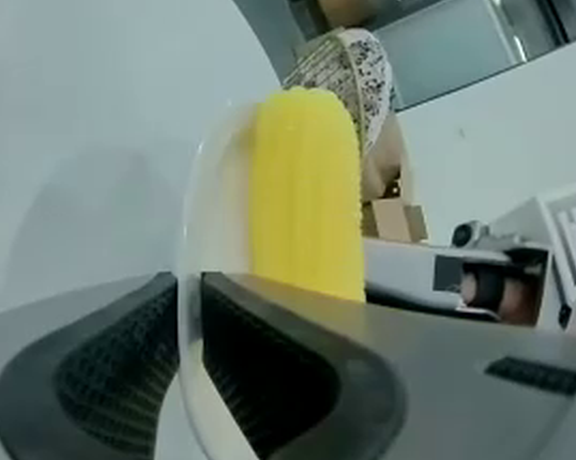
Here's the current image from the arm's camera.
> distance from camera to the spot at pixel (x=240, y=26)?
about 352 millimetres
> How much distance lies between the spot at pixel (x=234, y=292) and the spot at pixel (x=279, y=13), point to point?
about 3382 millimetres
> the camera and the spot at pixel (x=185, y=135) less than 100 millimetres apart? (Y/N)
N
> How far are the spot at pixel (x=401, y=90) and the spot at pixel (x=435, y=13) from each other?
about 870 millimetres
> between the spot at pixel (x=401, y=90) and the spot at pixel (x=91, y=3) which is further from camera
the spot at pixel (x=401, y=90)
> Is the spot at pixel (x=435, y=13) out past 1600 millimetres from the camera? (Y/N)
Y
> Is the distance from the camera to the spot at pixel (x=279, y=13) greater than the distance to the spot at pixel (x=234, y=292)? (Y/N)
Y
> Kindly provide the distance between the spot at pixel (x=185, y=135) and the spot at pixel (x=91, y=3).
about 125 millimetres
